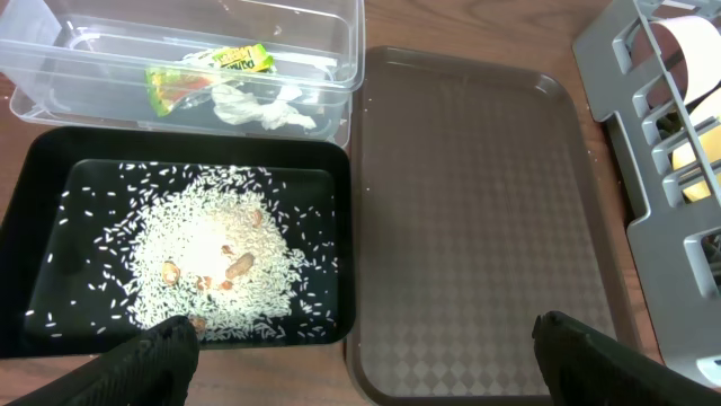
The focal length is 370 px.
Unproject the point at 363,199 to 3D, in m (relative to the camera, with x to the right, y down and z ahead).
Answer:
(0.000, -0.005, 0.384)

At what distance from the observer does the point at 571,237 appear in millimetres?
416

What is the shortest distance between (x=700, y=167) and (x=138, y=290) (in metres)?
0.551

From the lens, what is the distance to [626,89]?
1.499 ft

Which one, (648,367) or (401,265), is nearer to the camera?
(648,367)

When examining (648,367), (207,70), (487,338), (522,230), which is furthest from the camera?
(522,230)

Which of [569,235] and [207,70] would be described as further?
[569,235]

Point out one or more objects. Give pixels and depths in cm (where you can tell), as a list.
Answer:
- black tray [33, 158]: 30.2 cm
- clear tub [350, 51]
- green-and-orange wrapper [208, 69]: 30.2 cm

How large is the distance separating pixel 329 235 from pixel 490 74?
1.047ft

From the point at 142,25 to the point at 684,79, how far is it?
62.3 centimetres

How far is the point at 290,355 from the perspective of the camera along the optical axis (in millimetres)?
313

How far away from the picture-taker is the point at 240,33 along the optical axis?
416mm

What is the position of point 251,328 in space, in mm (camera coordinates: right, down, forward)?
(-96, 107, 313)

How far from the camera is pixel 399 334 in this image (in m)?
0.336

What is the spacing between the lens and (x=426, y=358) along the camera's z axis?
33.2 cm

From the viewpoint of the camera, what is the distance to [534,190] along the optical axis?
0.433m

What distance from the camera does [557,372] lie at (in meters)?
0.086

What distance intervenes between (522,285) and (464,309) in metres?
0.072
